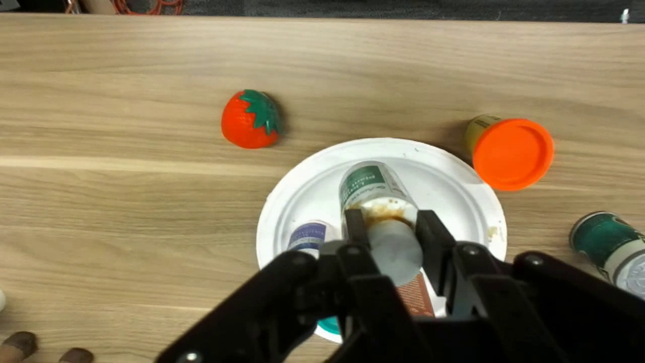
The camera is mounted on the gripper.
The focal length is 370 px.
The distance between the lens and the orange lid near column 514, row 153 is 25.6 cm.
The estimated depth of the surface at column 350, row 22 from the camera is 27.8 cm.
The camera depth at the surface at column 487, row 55 is 28.0 cm.
